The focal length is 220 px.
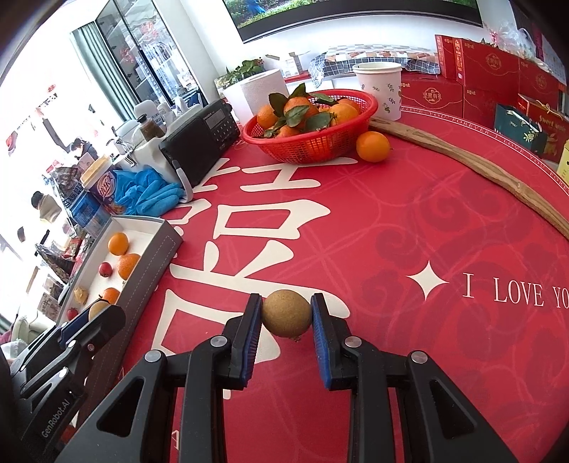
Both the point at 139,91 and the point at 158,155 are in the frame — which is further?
the point at 139,91

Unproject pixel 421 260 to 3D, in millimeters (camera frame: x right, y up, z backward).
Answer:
(94, -11, -132)

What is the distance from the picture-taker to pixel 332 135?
19.0cm

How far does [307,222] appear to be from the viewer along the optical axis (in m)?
0.19

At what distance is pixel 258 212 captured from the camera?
219 millimetres

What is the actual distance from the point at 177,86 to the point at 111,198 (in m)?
2.02

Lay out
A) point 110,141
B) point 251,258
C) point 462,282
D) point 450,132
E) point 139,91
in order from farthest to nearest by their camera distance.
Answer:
point 139,91 → point 110,141 → point 450,132 → point 251,258 → point 462,282

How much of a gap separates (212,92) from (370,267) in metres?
2.15

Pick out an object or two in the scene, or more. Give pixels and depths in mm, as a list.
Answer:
- red tablecloth (409, 221): 154 mm
- tray (157, 256): 201 mm

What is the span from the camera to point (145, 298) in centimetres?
19.0

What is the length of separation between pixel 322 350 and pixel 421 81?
132.1 centimetres

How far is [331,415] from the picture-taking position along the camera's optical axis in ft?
0.31

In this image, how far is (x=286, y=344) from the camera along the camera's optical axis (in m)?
0.13

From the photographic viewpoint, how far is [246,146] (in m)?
0.34

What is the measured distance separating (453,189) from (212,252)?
24.0 cm

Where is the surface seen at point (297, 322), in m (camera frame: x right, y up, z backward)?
(0.005, -0.039, -0.104)

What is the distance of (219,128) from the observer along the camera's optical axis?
1.062ft

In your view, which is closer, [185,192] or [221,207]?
[221,207]
